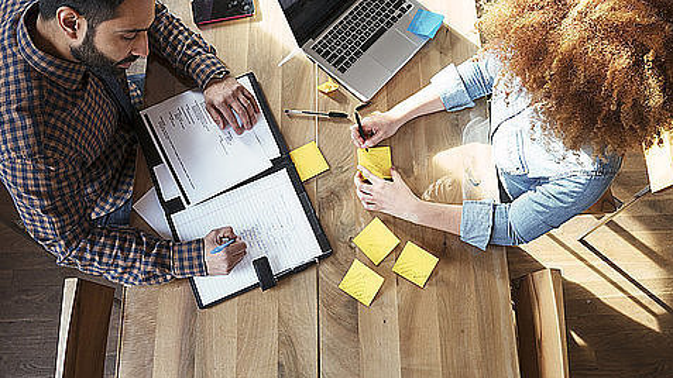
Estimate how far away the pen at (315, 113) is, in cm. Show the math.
Edge pixels: (284, 112), (348, 115)
True size across the line of sight: about 16.0 cm
Apparent size = sqrt((348 - 284)^2 + (115 - 112)^2) = 64 px
Focal length: about 690 px
Distance = focal length * true size / apparent size = 690 * 16.0 / 64 = 172.5 cm
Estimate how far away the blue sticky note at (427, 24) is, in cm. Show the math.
Edge pixels: (432, 11), (419, 37)
True size across the line of sight: about 7.7 cm
Apparent size = sqrt((432 - 419)^2 + (37 - 11)^2) = 29 px
Distance = focal length * true size / apparent size = 690 * 7.7 / 29 = 183.2 cm
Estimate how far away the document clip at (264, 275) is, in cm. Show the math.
Edge pixels: (259, 257), (269, 289)
True size across the line of sight: about 7.3 cm
Apparent size = sqrt((269 - 259)^2 + (289 - 257)^2) = 34 px
Distance = focal length * true size / apparent size = 690 * 7.3 / 34 = 148.1 cm
